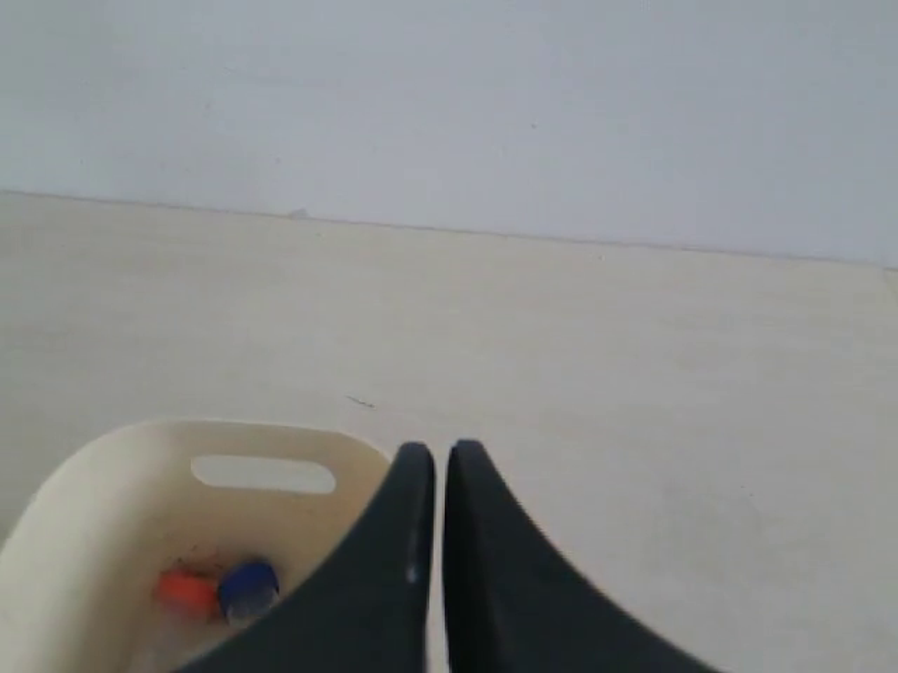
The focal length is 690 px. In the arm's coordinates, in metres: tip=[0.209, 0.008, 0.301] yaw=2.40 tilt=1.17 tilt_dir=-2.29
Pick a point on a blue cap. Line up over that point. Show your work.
Blue cap: pixel (249, 586)
Spot straight below the gripper: below the picture
Error right in the picture: about -0.120 m
Error up in the picture: about 0.119 m
Picture right, in the arm's axes = (cos(yaw), sin(yaw)) = (cos(2.40), sin(2.40)) = (-0.737, 0.675)
Picture up, in the arm's axes = (-sin(yaw), cos(yaw)) = (-0.675, -0.737)
Move = error right * picture right + error up * picture up = -0.120 * (-0.737, 0.675) + 0.119 * (-0.675, -0.737) = (0.008, -0.169) m
New position = tip + move = (0.209, 0.008) + (0.008, -0.169) = (0.217, -0.161) m
Length of the move = sqrt(0.008^2 + (-0.169)^2) = 0.169 m
Lined up to begin with (within 0.02 m)? 0.169 >= 0.02, so no
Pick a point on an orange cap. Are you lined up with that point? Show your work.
Orange cap: pixel (183, 586)
Spot straight below the gripper: below the picture
Error right in the picture: about -0.157 m
Error up in the picture: about 0.118 m
Picture right, in the arm's axes = (cos(yaw), sin(yaw)) = (cos(2.40), sin(2.40)) = (-0.737, 0.675)
Picture up, in the arm's axes = (-sin(yaw), cos(yaw)) = (-0.675, -0.737)
Move = error right * picture right + error up * picture up = -0.157 * (-0.737, 0.675) + 0.118 * (-0.675, -0.737) = (0.036, -0.193) m
New position = tip + move = (0.209, 0.008) + (0.036, -0.193) = (0.245, -0.185) m
Length of the move = sqrt(0.036^2 + (-0.193)^2) = 0.196 m
Lined up (within 0.02 m)? 0.196 >= 0.02, so no
